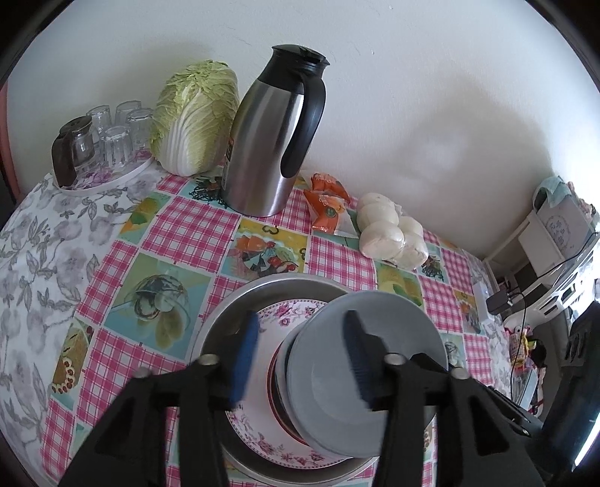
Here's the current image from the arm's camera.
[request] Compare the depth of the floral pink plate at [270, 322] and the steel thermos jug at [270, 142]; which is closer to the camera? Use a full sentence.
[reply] Of the floral pink plate at [270, 322] and the steel thermos jug at [270, 142], the one in front from the camera's view is the floral pink plate.
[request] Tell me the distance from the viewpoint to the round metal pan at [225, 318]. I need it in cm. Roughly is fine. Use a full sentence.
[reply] Relative to the camera, the round metal pan at [225, 318] sits at a depth of 21 cm.
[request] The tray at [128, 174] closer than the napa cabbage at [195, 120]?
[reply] No
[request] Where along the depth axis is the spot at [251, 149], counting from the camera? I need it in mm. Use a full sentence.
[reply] The spot at [251, 149] appears at a camera distance of 295 mm.
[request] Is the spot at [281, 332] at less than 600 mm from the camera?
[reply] Yes
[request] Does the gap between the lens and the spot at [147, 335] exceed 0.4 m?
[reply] No
